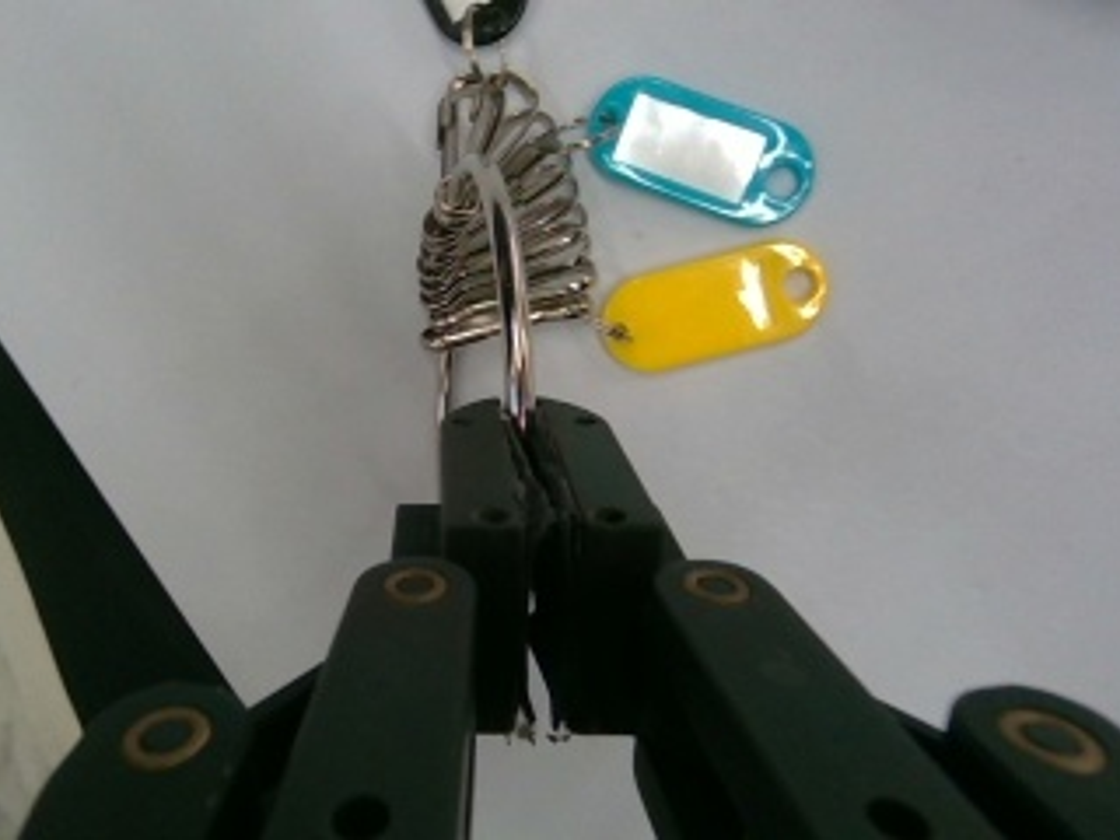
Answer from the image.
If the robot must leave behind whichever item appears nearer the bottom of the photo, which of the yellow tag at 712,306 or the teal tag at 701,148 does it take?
the teal tag

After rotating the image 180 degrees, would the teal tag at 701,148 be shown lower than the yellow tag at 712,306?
yes

